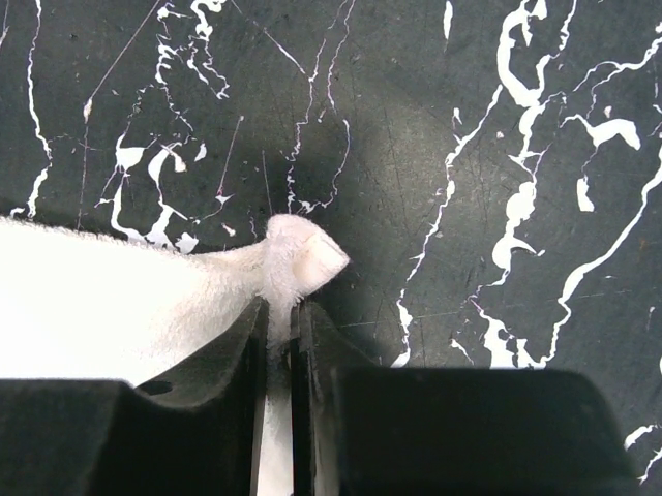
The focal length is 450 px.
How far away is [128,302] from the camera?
0.149 m

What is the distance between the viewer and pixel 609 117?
14.1cm

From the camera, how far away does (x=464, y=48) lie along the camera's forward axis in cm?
13.7

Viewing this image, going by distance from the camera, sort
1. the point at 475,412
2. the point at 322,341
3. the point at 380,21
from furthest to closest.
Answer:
the point at 380,21
the point at 322,341
the point at 475,412

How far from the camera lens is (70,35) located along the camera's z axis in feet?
0.446

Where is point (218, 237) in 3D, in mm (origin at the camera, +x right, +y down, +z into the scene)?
(-38, -4, 148)

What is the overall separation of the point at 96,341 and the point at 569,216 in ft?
0.537

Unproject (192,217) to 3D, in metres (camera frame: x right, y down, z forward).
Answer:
(-0.046, -0.010, 0.147)

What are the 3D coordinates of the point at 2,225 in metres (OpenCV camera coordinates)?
(-0.111, -0.008, 0.145)

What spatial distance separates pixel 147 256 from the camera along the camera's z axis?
14.8cm

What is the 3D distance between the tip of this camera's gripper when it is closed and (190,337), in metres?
0.034

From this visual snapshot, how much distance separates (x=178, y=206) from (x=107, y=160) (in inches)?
1.09

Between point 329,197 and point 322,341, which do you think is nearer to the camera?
point 322,341

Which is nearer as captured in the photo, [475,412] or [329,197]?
[475,412]

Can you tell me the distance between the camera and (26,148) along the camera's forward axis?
0.143m

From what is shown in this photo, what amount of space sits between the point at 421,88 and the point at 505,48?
27mm

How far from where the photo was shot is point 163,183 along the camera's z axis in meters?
0.145

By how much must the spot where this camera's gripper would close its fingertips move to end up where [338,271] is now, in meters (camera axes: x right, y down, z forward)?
(0.019, -0.011, 0.001)

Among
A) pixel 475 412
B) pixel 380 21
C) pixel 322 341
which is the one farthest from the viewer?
pixel 380 21

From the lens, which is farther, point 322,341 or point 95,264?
point 95,264

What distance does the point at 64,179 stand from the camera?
0.474ft

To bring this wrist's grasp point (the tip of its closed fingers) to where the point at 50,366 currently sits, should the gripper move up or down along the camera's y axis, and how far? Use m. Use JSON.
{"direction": "down", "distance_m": 0.024}

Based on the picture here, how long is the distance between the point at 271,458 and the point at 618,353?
0.405 feet

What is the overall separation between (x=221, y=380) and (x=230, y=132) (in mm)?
90

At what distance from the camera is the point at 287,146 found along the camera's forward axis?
5.61 inches

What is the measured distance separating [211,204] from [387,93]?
66 mm

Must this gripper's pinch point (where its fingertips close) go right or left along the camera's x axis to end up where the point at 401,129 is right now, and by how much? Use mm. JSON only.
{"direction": "right", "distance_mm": 38}
